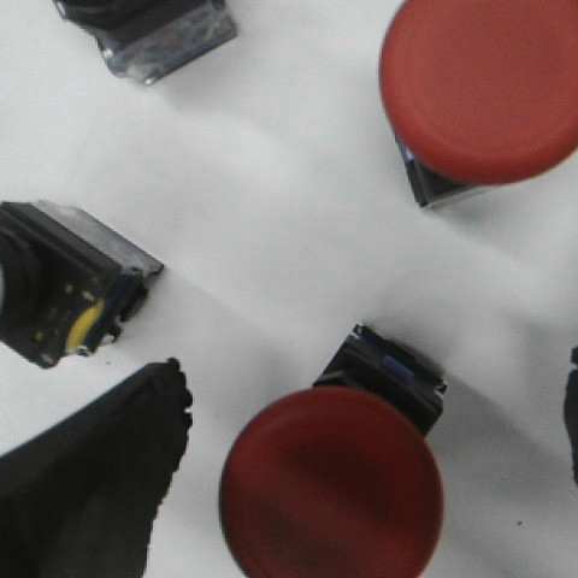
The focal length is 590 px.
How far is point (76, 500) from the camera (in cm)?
7.4
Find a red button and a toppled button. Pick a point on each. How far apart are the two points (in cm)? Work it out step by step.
Red button: pixel (331, 483), depth ≈ 10.0 cm
Toppled button: pixel (64, 296), depth ≈ 14.2 cm
Difference in the image plane ≈ 7.3 cm
Depth difference = 14.2 − 10.0 = 4.2 cm
Distance = √(difference in the image plane² + depth difference²) = √(7.3² + 4.2²) = 8.4 cm
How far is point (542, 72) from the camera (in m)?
0.097
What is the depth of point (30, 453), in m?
0.074
